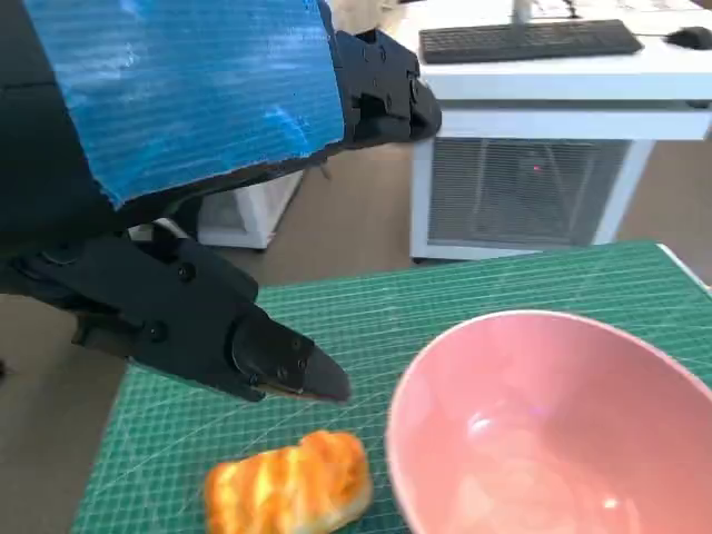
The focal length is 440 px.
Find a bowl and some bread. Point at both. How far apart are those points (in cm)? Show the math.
Bowl: at (556, 427), depth ≈ 33.0 cm
Bread: at (287, 485), depth ≈ 29.0 cm
Gap in the image plane ≈ 20.0 cm
Depth gap = 33.0 − 29.0 = 4.0 cm
Straight-line distance = √(gap in the image plane² + depth gap²) = √(20.0² + 4.0²) = 20.4 cm
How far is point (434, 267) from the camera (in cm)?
51.4
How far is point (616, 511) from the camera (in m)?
0.29
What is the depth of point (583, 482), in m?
0.31
